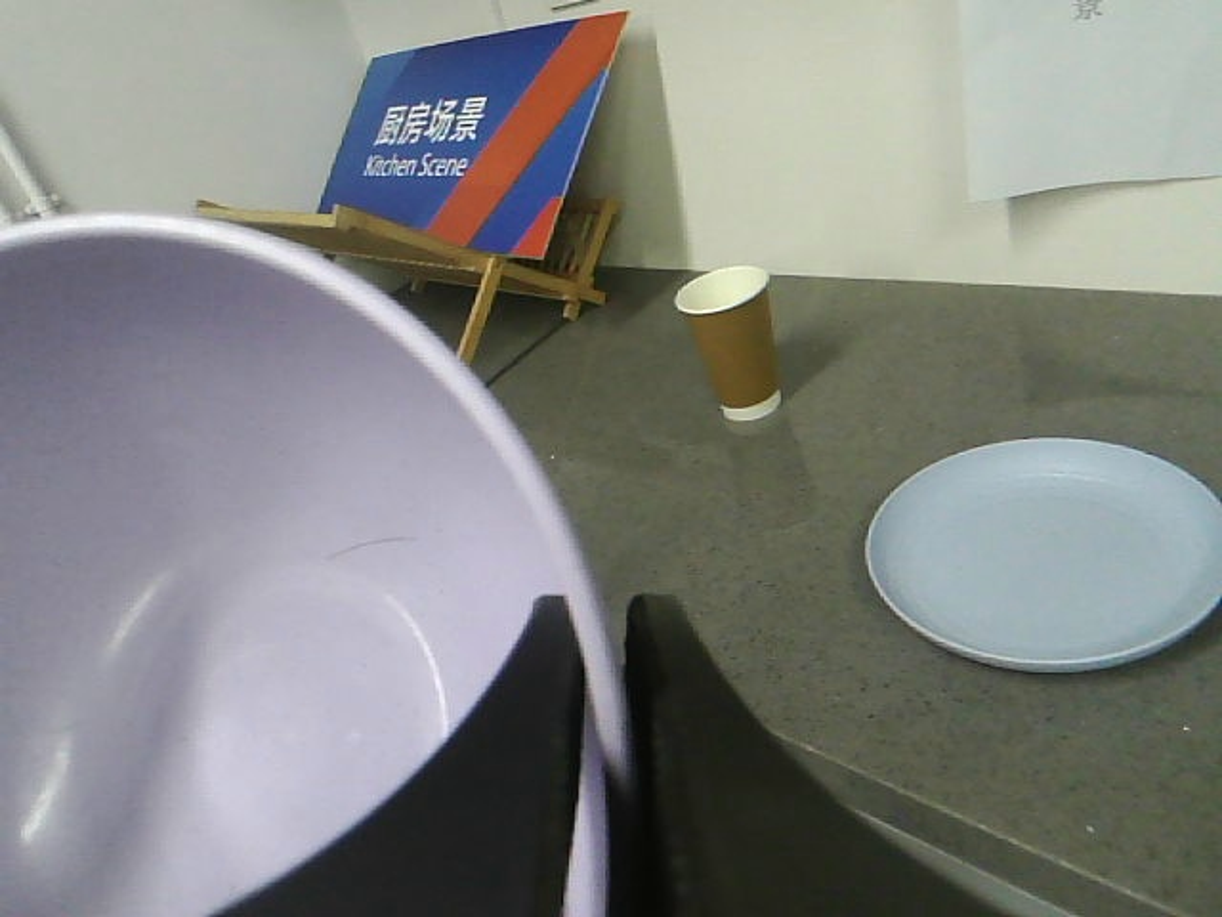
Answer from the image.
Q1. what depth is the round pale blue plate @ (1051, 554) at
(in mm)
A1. 661 mm.

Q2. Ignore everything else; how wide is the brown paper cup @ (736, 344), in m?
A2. 0.072 m.

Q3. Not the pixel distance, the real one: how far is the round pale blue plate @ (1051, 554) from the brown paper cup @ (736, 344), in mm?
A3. 337 mm.

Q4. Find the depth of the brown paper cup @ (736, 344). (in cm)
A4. 89.0 cm.

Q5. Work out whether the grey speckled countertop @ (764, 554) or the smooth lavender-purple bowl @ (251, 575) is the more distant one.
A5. The grey speckled countertop.

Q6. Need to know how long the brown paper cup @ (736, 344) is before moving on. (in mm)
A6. 151 mm.

